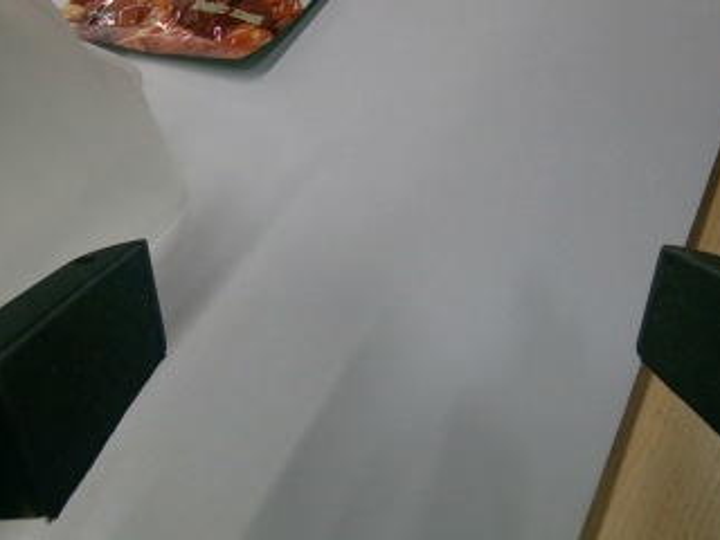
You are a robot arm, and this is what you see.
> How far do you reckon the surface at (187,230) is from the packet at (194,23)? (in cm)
Around 13.6 centimetres, point to point.
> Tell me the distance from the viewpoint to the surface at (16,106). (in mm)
Its depth is about 125 millimetres.
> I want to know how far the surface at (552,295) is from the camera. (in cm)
Close to 14.9 centimetres.
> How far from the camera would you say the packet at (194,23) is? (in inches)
Estimated at 10.2 inches.
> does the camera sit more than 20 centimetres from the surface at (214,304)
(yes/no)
No
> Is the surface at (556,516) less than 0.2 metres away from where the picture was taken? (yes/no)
Yes
